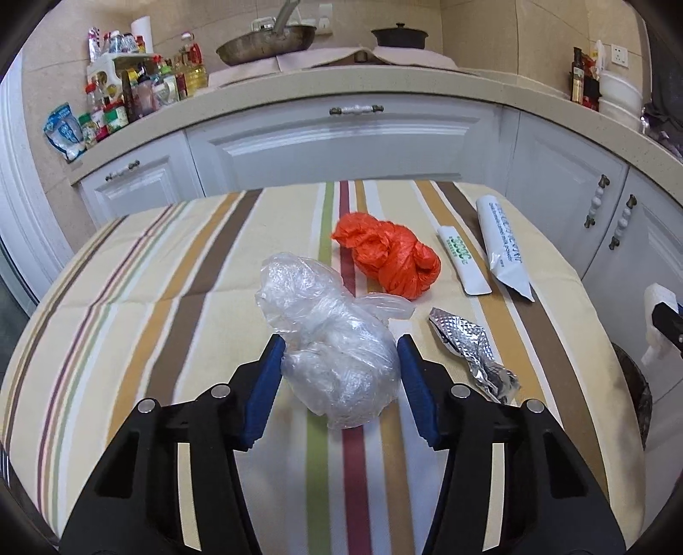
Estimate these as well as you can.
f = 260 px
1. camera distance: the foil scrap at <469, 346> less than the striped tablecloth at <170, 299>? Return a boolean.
True
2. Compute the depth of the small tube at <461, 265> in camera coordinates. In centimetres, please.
20.7
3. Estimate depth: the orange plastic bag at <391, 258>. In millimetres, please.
175
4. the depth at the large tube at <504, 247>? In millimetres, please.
201
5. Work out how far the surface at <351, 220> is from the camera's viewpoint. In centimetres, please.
21.0
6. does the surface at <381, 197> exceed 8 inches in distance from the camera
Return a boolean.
True
